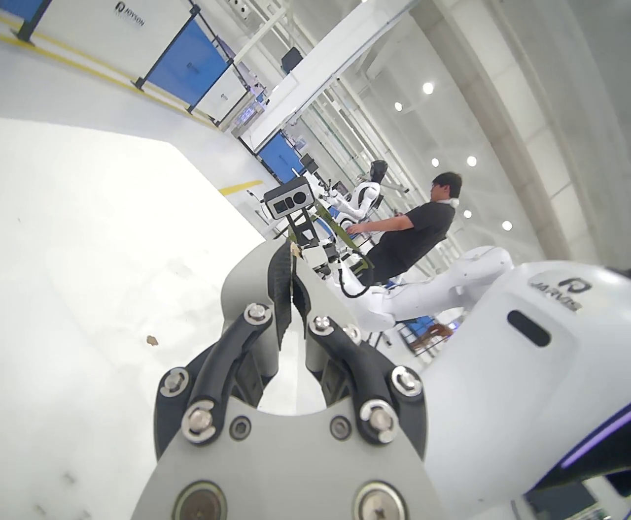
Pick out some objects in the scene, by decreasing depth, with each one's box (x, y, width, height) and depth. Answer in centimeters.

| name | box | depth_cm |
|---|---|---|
| blue partition panel | [258, 132, 46, 51] | 545.7 |
| white partition panel | [197, 66, 50, 55] | 413.6 |
| blue partition panel | [146, 20, 83, 85] | 306.0 |
| white humanoid robot | [328, 160, 60, 70] | 258.1 |
| white humanoid robot | [326, 246, 188, 86] | 63.2 |
| white partition panel | [0, 119, 262, 401] | 30.0 |

